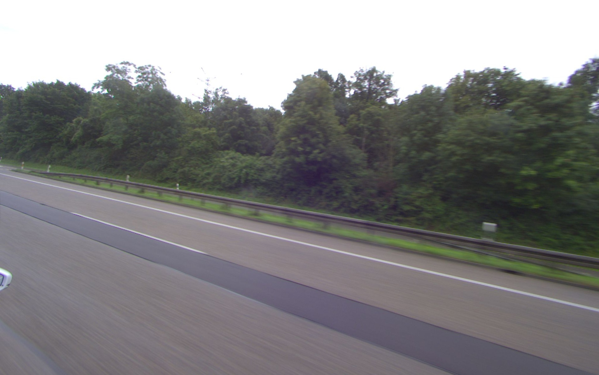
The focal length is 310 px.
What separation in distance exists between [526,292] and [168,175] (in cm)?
4022

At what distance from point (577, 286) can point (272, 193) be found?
1105 inches

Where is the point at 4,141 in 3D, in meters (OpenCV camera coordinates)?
(-23.56, -4.18, 24.47)

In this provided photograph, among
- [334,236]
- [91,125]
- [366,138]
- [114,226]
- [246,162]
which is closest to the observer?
[114,226]

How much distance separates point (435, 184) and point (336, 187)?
31.0ft

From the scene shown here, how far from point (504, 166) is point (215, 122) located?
140 ft

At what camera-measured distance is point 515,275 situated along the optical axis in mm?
9032

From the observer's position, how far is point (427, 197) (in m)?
28.1

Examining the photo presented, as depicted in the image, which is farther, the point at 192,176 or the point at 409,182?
the point at 192,176

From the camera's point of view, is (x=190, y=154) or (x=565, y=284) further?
(x=190, y=154)

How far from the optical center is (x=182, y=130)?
145 feet

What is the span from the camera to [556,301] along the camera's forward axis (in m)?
6.56

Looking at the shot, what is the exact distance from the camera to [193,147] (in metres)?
40.9

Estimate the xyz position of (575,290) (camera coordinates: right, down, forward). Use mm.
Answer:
(7161, 2377, 8024)

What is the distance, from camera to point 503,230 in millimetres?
25485

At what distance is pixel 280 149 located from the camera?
31860mm

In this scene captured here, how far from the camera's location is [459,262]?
10.1m

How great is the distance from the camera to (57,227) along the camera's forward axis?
7.40 m

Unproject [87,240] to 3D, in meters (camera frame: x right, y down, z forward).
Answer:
(-4.49, 0.89, 6.47)

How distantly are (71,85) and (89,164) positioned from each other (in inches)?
642

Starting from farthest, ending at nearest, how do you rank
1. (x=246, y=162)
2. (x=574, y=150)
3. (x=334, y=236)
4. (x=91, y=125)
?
1. (x=91, y=125)
2. (x=246, y=162)
3. (x=574, y=150)
4. (x=334, y=236)

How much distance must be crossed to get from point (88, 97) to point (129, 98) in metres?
13.7

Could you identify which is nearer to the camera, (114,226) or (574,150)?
(114,226)
